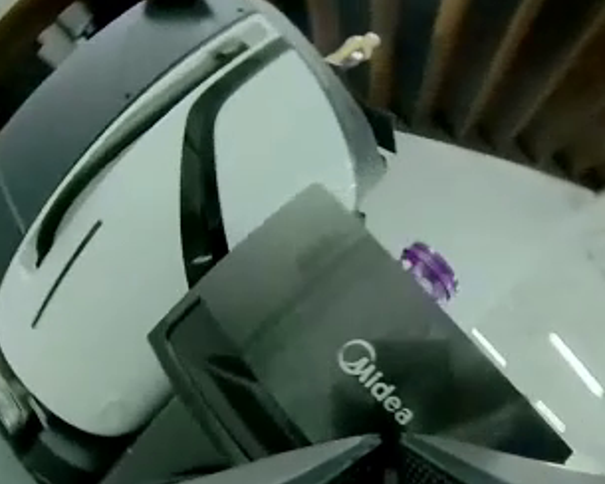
**Question:** Point x=526, y=294 vs point x=602, y=268, which is nearer the lens?
**Answer:** Point x=602, y=268.

**Question:** Point x=475, y=201 and point x=118, y=336: which of them is farther from the lens?
**Answer:** Point x=475, y=201.

**Question:** From where the camera is, is point x=310, y=14 the more distant one compared to point x=417, y=139?
**Answer:** No.

**Question:** I'd like the distance from the camera to point x=179, y=441.
**Answer:** 0.28 m.

**Question:** What is the direct line distance between point x=310, y=14 and point x=475, y=201?
**Answer:** 1.31 m.

